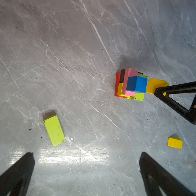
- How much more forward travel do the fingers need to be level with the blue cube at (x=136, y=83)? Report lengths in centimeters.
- 15.6 cm
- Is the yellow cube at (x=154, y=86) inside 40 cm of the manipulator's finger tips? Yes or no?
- yes
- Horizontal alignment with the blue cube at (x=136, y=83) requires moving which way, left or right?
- right
